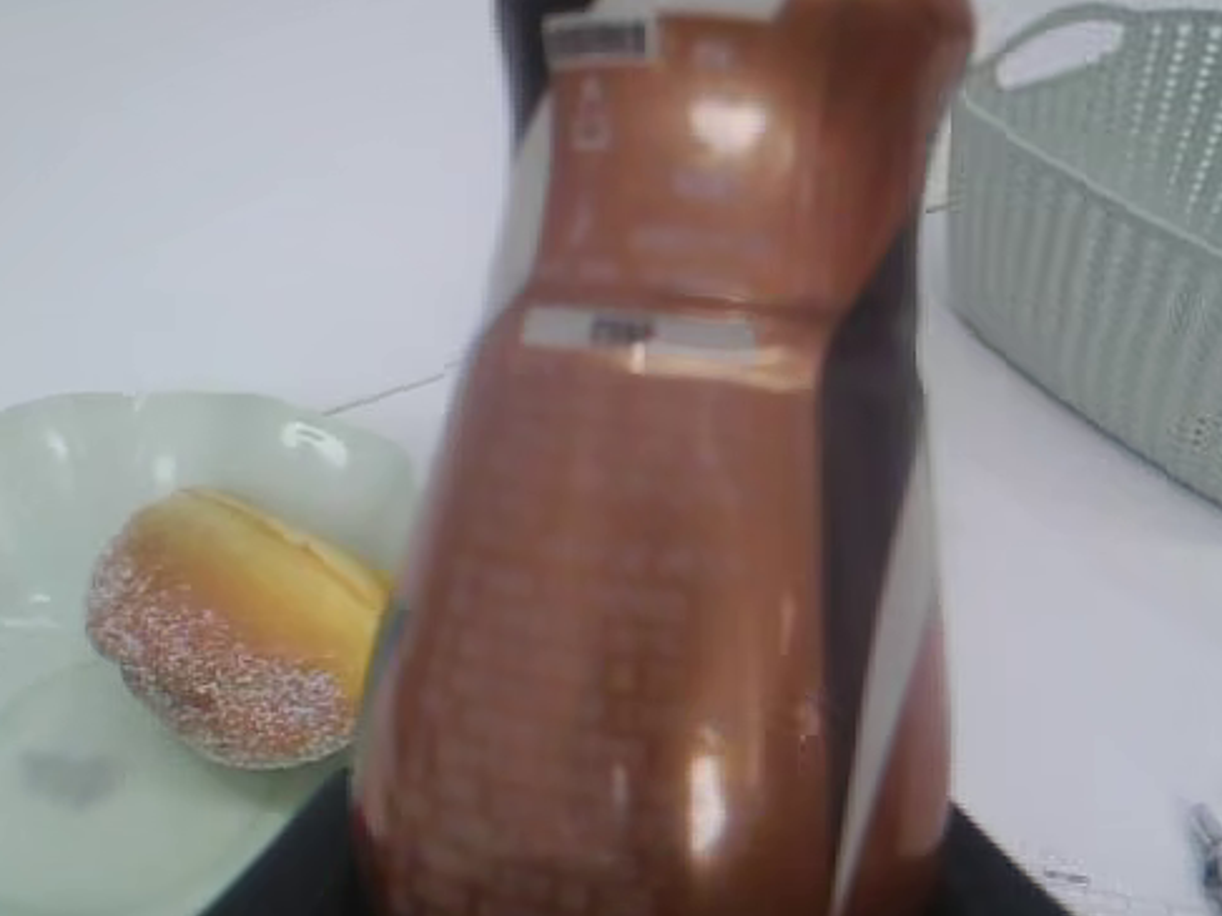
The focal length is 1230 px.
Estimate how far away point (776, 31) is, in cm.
8.6
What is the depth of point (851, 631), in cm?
9.0
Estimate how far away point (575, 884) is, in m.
0.086
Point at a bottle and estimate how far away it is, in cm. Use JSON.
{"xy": [651, 794], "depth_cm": 8.6}
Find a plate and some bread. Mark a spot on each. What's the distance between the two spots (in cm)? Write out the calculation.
Plate: at (11, 836), depth ≈ 33.6 cm
Bread: at (239, 623), depth ≈ 30.4 cm
Difference in the image plane ≈ 9.2 cm
Depth difference = 33.6 - 30.4 = 3.2 cm
Distance = √(difference in the image plane² + depth difference²) = √(9.2² + 3.2²) = 9.7 cm
